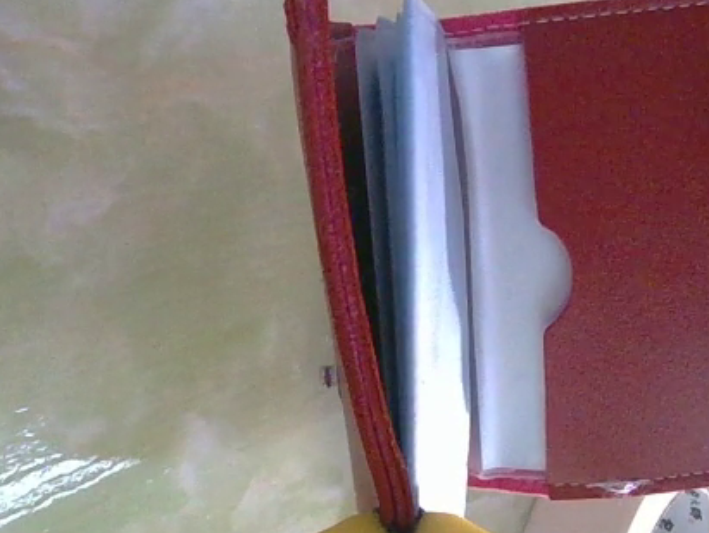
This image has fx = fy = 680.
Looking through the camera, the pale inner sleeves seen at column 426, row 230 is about 92 millimetres away.
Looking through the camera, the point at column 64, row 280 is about 128 millimetres away.
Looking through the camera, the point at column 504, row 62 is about 127 millimetres away.
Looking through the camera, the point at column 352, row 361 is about 77 millimetres away.
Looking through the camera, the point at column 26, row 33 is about 119 millimetres away.
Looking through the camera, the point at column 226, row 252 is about 149 millimetres away.
